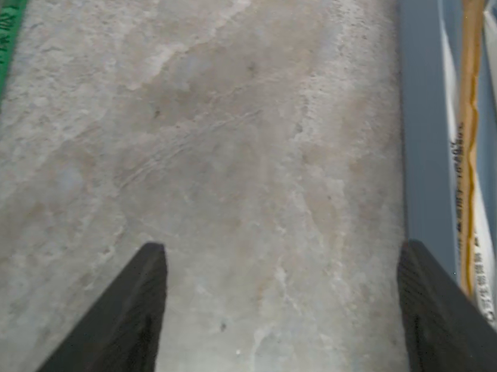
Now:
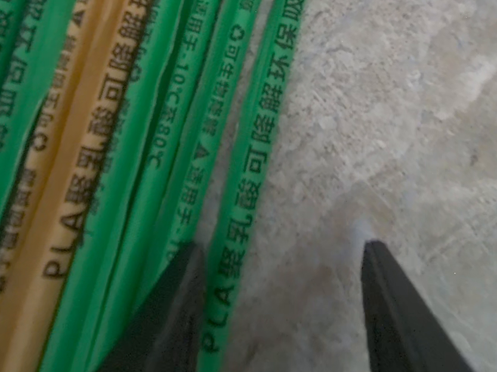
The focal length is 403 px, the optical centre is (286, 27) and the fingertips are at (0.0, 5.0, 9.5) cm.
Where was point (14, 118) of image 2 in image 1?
out of view
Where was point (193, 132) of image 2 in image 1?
out of view
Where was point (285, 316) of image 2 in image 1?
[5, 244]
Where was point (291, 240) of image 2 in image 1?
[11, 189]
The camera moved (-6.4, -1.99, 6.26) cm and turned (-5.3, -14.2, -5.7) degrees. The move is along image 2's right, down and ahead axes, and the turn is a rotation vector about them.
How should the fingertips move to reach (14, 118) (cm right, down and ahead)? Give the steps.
Same point in image 1: out of view, so can't triangulate
Depth by eye ~ 9.6 cm
Right of the camera ~ -6.5 cm
Down from the camera ~ 2.0 cm
Offset = (right, down, depth) - fingertips = (-6.5, 2.0, 9.6) - (0.0, 5.0, 9.5) = (-6.5, -3.0, 0.1) cm
Would the fingertips close on that exact spot? no
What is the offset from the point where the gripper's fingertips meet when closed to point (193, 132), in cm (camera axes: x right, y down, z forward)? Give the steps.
Same point in image 1: out of view, so can't triangulate
Depth by eye ~ 10.2 cm
Right of the camera ~ -2.4 cm
Down from the camera ~ 2.5 cm
Offset = (right, down, depth) - fingertips = (-2.4, 2.5, 10.2) - (0.0, 5.0, 9.5) = (-2.4, -2.5, 0.7) cm
Would the fingertips close on that exact spot? no
